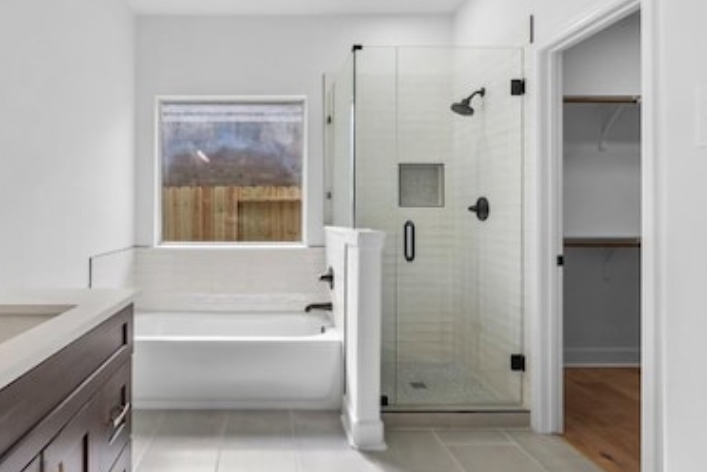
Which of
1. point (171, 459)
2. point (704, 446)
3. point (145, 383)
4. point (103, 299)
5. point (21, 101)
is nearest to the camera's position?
point (704, 446)

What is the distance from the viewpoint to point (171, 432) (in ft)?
8.85

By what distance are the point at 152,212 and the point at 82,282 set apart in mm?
1273

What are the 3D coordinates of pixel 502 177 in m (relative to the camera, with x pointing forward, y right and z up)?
(3.25, 0.81, 0.34)

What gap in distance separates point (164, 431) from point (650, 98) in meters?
2.62

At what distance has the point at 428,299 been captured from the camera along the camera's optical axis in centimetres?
334

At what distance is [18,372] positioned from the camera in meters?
0.90

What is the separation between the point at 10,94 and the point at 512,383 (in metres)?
2.88

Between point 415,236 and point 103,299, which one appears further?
point 415,236

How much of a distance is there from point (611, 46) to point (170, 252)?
3320 mm

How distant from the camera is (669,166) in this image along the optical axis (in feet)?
4.26

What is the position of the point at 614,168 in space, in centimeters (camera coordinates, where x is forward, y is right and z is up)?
(417, 179, 49)

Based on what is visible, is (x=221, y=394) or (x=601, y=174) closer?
(x=221, y=394)

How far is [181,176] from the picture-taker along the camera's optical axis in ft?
13.2

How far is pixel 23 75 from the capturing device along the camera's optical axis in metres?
1.97

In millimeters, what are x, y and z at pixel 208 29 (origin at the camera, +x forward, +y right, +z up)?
(3873, -1104, 1551)

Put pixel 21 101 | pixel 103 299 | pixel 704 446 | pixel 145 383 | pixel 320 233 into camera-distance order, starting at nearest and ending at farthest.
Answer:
pixel 704 446 → pixel 103 299 → pixel 21 101 → pixel 145 383 → pixel 320 233

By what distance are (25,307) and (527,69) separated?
2712 millimetres

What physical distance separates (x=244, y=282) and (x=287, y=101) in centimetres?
141

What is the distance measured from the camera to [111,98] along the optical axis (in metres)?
3.20

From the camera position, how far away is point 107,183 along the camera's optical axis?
10.3ft

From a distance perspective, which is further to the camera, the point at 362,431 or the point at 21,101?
the point at 362,431

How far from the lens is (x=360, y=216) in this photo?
317cm
